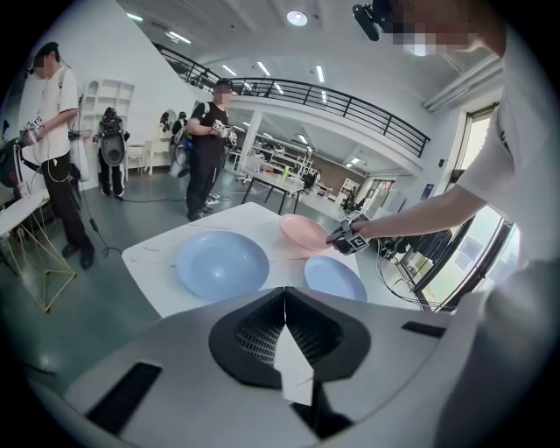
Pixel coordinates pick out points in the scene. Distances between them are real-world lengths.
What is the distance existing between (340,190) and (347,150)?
65.00 inches

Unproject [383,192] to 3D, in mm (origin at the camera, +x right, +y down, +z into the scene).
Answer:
(3391, -1008, 3734)

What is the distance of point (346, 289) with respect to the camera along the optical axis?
42.7 centimetres

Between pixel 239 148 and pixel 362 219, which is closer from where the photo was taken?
pixel 362 219

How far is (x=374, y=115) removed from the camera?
8.847ft

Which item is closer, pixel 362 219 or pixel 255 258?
pixel 255 258

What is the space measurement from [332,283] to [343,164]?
5802 millimetres

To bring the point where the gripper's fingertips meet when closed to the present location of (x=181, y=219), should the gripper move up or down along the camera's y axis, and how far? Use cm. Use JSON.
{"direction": "up", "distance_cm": 10.6}

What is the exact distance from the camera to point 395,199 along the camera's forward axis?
124.55 inches

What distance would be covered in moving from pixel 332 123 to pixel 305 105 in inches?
44.48

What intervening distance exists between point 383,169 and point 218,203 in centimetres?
591.8

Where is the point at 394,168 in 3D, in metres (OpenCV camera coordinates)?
(4.088, -1.997, 3.772)

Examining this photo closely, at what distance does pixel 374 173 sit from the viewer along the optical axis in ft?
15.399

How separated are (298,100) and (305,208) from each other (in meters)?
3.517

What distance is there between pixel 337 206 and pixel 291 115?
3.852 meters

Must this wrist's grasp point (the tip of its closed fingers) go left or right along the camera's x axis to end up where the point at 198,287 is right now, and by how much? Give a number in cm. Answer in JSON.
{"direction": "left", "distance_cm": 20.7}

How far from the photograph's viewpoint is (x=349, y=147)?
426.8 centimetres

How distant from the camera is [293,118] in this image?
332.6 cm

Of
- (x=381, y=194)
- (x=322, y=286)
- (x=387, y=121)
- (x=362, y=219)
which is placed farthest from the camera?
(x=381, y=194)

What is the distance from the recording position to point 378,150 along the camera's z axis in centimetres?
282.9

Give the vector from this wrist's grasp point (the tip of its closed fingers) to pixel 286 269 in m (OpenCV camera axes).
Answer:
(0.008, 0.103, 0.325)

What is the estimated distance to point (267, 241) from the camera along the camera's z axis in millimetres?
534

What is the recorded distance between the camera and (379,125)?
9.048 feet

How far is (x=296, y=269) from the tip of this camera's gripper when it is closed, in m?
0.361

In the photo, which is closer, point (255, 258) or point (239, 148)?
point (255, 258)

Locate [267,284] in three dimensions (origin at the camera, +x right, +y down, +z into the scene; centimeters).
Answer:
(-4.2, 17.5, 35.4)

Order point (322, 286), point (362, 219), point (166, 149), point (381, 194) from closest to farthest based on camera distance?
point (322, 286), point (362, 219), point (166, 149), point (381, 194)
